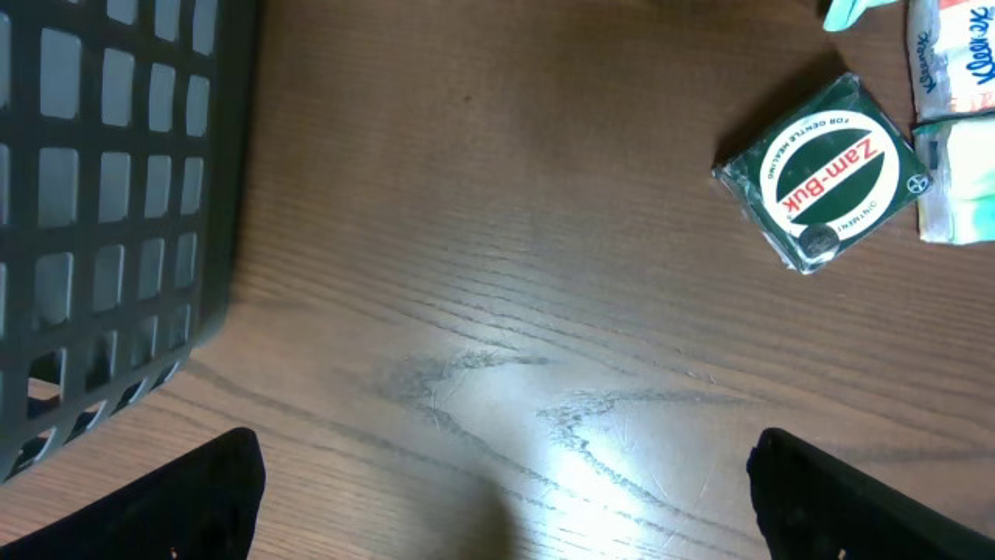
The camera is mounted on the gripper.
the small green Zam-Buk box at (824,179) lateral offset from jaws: 14.0 cm to the right
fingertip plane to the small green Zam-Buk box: 14.3 cm
